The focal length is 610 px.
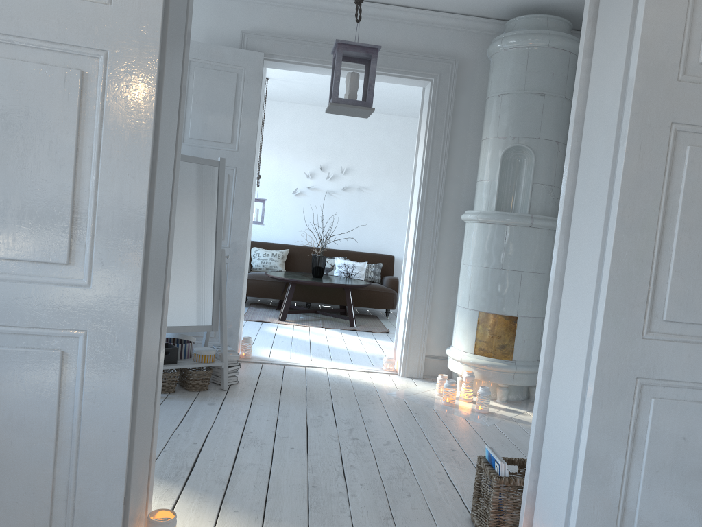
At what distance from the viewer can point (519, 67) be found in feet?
13.9

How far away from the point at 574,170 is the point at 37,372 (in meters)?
1.73

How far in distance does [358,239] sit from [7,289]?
24.0ft

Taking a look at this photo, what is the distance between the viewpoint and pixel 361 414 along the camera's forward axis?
3703 mm

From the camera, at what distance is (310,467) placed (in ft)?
9.20

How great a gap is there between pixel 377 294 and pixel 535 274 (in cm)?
373

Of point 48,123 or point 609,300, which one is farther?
point 609,300

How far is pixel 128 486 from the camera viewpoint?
1.73m

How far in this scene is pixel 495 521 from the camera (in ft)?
7.31

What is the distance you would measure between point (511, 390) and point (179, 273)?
245 cm

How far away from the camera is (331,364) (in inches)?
195

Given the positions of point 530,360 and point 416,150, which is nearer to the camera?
point 530,360

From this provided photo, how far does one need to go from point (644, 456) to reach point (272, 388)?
2714 millimetres

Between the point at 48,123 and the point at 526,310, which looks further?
the point at 526,310

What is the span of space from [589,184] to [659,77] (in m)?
0.36

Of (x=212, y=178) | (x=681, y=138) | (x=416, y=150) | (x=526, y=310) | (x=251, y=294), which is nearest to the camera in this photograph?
(x=681, y=138)

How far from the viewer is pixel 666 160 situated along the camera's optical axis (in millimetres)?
1688

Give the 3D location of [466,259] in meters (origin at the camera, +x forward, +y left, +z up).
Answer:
(4.48, -0.85, 0.11)

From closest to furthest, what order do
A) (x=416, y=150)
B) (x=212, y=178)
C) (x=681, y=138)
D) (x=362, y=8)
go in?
(x=681, y=138)
(x=212, y=178)
(x=362, y=8)
(x=416, y=150)

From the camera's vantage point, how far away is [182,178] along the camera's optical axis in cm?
382

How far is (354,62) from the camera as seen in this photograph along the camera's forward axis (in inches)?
119

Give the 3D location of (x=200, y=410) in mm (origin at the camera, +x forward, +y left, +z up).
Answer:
(3464, 858, -774)

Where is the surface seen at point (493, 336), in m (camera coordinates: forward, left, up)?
(4.29, -1.01, -0.44)
